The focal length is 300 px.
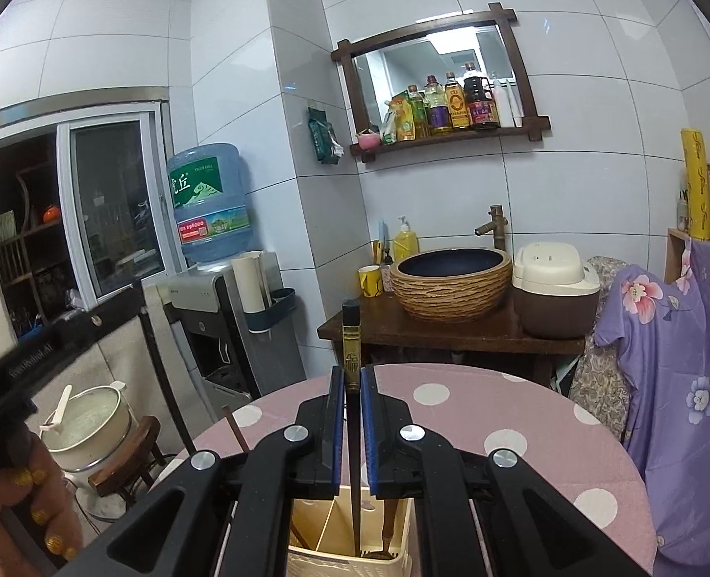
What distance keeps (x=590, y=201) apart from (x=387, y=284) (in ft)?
2.81

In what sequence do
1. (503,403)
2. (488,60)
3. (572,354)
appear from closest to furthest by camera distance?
(503,403) → (572,354) → (488,60)

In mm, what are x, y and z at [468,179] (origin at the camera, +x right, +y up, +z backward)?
(419, 405, -1008)

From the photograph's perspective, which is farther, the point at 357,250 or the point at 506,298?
the point at 357,250

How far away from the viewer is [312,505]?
0.23 meters

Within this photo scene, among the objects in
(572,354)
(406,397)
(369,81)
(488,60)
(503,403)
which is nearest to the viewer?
(503,403)

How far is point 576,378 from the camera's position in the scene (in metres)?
0.59

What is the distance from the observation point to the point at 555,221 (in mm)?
896

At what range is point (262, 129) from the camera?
34.55 inches

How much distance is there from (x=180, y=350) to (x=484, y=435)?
1.07 m

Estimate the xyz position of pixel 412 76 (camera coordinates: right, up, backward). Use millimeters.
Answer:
(226, 836, -954)

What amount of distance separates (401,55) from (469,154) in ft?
1.64

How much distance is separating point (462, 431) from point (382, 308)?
616 mm

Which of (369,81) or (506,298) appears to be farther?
(369,81)

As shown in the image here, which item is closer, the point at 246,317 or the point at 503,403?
the point at 503,403

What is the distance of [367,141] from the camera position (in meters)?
1.04

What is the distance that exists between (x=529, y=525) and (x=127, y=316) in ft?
0.67

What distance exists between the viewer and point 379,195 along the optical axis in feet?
3.93

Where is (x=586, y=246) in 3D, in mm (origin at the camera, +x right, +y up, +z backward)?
(851, 162, -859)

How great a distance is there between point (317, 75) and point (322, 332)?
97.3 cm

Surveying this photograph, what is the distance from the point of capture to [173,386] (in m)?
0.96

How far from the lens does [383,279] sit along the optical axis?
116.1 cm

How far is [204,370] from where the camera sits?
1036 mm
